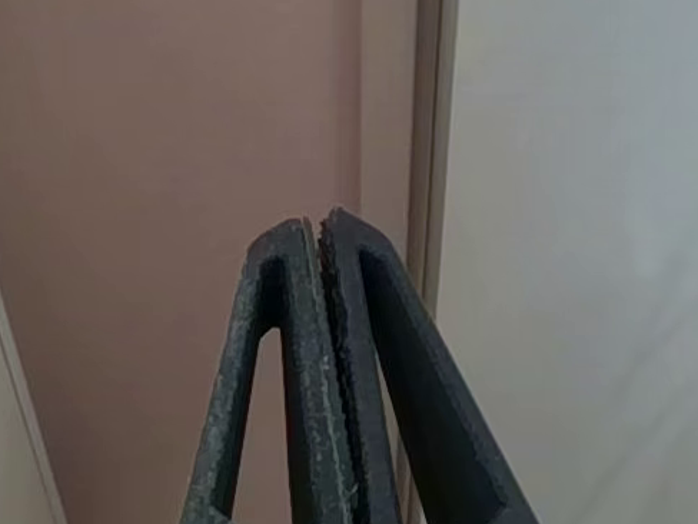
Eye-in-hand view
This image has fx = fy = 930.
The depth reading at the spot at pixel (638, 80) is 57 cm.
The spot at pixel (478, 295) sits 66 cm from the camera.
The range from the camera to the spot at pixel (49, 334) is 69 cm.
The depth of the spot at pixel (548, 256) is 64 cm.
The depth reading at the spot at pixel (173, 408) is 74 cm.
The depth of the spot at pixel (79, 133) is 60 cm.
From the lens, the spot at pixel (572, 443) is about 75 cm away.
